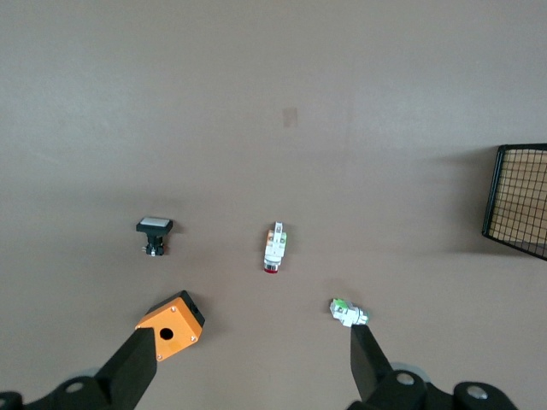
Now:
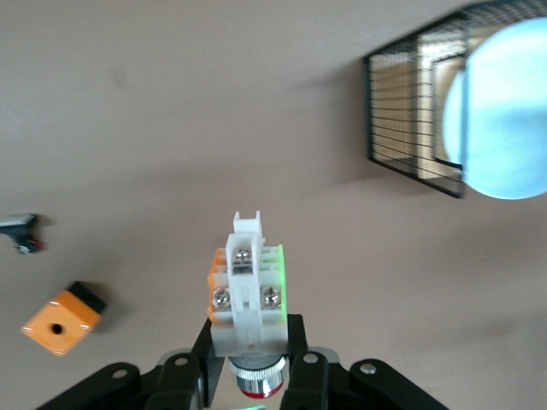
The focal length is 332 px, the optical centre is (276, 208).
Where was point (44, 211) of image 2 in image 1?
[179, 219]
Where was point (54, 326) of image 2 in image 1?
[163, 330]
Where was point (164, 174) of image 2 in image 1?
[299, 210]
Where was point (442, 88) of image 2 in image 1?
out of view
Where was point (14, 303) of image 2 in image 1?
[120, 299]
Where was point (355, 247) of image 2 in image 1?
[450, 314]
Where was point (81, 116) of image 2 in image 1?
[243, 143]
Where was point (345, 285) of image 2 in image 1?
[432, 350]
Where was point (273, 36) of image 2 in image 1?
[428, 113]
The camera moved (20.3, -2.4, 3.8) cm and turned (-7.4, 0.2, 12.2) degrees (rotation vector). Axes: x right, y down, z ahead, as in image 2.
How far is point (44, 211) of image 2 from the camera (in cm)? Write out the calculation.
Same point in image 1: (179, 219)
Lens distortion: small
With the camera's turn undone = (179, 219) rotated by (7.4, -0.2, -12.2) degrees = (178, 197)
Disparity in x = 178 − 44 = 134 px
Pixels from centre = 178 − 276 = -98 px
Depth = (focal length × move right − pixels from centre × move ahead) ÷ disparity = (332 × 20.3 − (-98) × 3.8) ÷ 134 = (6739.6 − (-372.4)) ÷ 134 = 7112 ÷ 134 = 53.1 cm
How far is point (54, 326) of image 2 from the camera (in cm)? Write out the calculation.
Same point in image 1: (163, 330)
Lens distortion: small
With the camera's turn undone = (163, 330) rotated by (7.4, -0.2, -12.2) degrees = (189, 304)
Disparity in x = 189 − 54 = 135 px
Pixels from centre = 189 − 276 = -87 px
Depth = (focal length × move right − pixels from centre × move ahead) ÷ disparity = (332 × 20.3 − (-87) × 3.8) ÷ 135 = (6739.6 − (-330.6)) ÷ 135 = 7070.2 ÷ 135 = 52.4 cm
